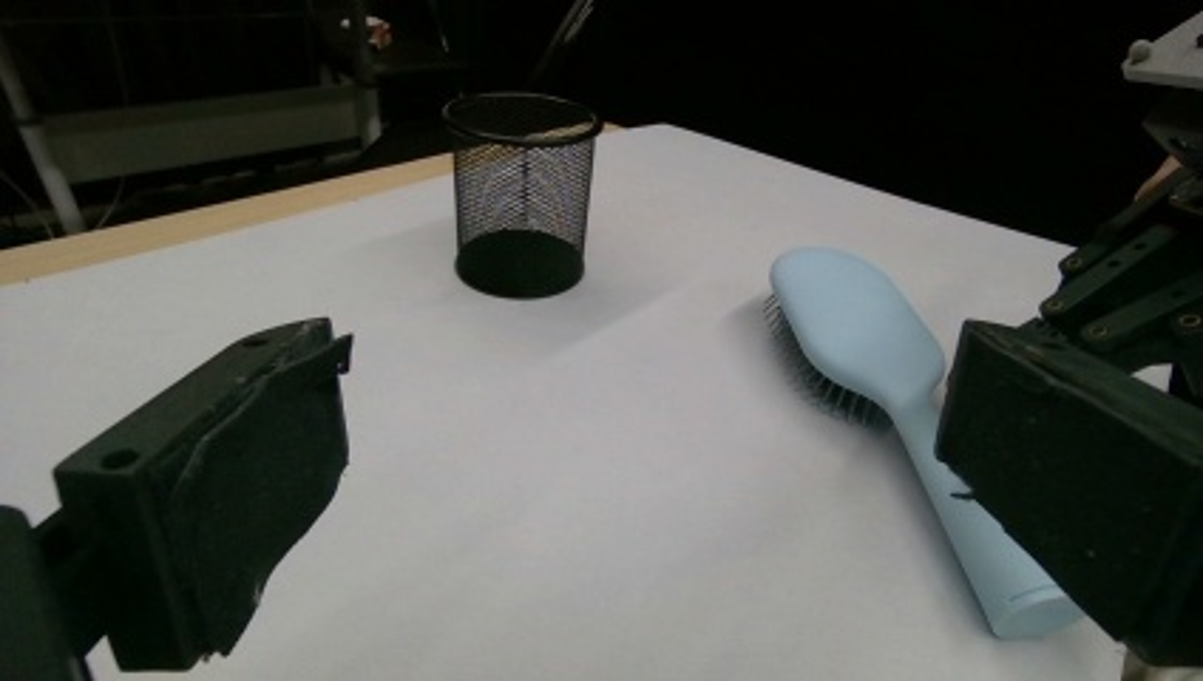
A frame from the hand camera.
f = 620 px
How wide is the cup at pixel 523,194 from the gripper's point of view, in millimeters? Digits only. 76
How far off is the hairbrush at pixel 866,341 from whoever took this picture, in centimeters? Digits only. 29.5
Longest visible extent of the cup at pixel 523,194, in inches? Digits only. 4.9
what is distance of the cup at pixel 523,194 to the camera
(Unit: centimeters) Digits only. 33.3
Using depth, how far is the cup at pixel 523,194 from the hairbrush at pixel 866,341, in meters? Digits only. 0.191
